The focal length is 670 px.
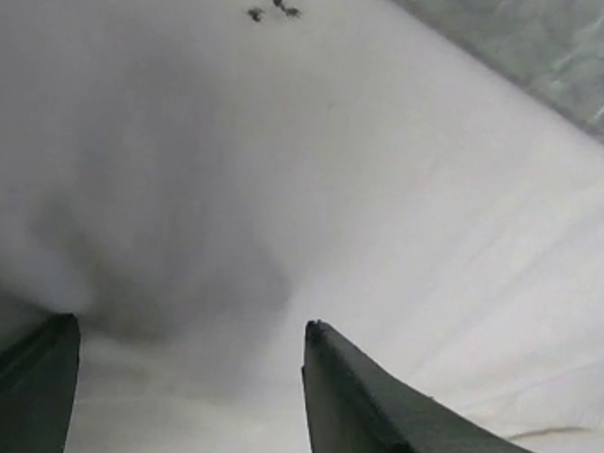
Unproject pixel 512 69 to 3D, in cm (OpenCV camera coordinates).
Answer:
(5.2, -3.9, 17.7)

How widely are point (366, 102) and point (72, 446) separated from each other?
0.375 feet

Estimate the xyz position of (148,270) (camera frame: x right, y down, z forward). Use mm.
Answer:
(-34, 10, 144)

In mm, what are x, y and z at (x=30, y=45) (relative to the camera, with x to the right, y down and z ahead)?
(-44, -29, 104)

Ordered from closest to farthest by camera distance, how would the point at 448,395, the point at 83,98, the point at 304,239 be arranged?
the point at 83,98, the point at 304,239, the point at 448,395

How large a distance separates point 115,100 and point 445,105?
84 millimetres

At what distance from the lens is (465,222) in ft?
0.655

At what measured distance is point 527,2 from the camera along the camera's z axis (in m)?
0.164

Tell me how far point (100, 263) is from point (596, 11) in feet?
0.452

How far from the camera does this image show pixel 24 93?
0.354ft

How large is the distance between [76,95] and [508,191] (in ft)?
0.437

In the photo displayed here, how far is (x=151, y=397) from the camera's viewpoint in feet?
0.564

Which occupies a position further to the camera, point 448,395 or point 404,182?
point 448,395

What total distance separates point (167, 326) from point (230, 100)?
5.8cm

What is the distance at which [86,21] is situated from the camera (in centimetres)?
10.7

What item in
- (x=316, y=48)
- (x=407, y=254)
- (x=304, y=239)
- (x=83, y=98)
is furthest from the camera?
(x=407, y=254)

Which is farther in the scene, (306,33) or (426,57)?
(426,57)

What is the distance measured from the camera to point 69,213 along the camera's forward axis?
0.126 m

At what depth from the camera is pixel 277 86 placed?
136 mm

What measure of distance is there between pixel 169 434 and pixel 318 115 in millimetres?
101

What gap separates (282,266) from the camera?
0.167 m

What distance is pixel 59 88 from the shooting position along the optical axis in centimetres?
11.1

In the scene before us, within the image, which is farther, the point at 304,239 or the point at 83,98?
the point at 304,239
